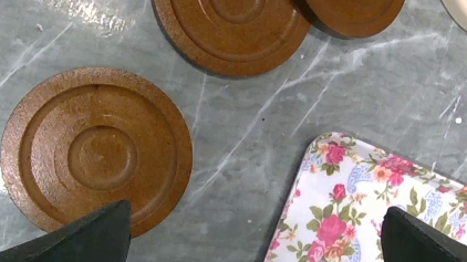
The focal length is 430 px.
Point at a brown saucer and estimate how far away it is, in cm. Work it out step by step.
Position in the image: (94, 138)
Edge pixels: (1, 144), (191, 156)
Size in the image = √((191 - 1)² + (156 - 144)²) = 190 px
Actual size ≈ 10.9 cm
Distance = focal length × actual size / size in the image = 430 × 10.9 / 190 = 24.7 cm
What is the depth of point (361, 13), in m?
0.308
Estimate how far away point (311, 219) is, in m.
0.337
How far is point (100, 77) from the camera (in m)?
0.255
